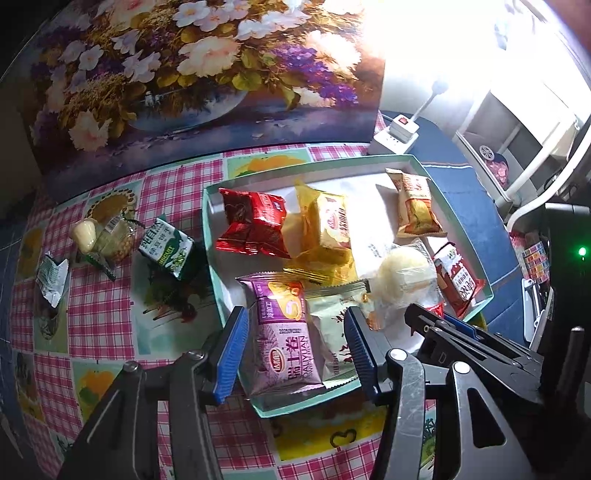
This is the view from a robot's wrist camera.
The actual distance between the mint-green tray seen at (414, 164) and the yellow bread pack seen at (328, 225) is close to 0.202 meters.
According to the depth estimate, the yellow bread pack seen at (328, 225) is 0.193 meters from the camera.
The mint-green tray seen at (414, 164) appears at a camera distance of 0.281 meters.
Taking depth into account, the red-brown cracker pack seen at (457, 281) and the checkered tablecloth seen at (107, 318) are 0.396 meters apart.
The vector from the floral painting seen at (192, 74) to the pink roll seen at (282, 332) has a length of 0.303 meters.
